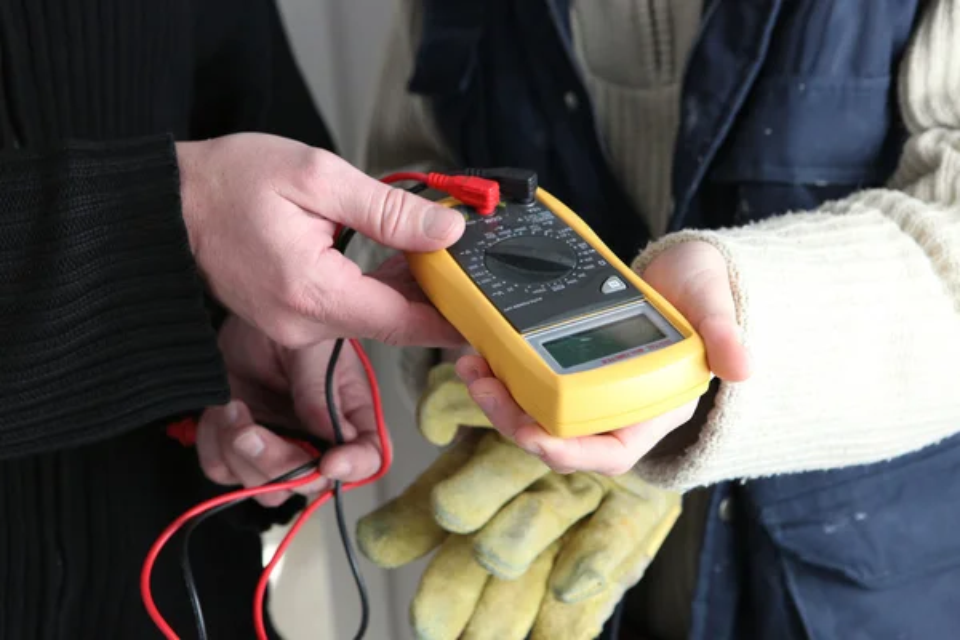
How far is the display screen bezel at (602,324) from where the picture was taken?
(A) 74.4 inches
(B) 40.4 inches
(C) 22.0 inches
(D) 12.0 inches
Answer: (C)
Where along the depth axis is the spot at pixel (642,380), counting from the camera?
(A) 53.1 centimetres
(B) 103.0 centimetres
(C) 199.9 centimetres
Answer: (A)
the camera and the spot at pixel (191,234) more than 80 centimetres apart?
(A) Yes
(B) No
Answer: (B)
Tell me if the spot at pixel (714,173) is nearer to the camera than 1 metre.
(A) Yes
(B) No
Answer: (A)
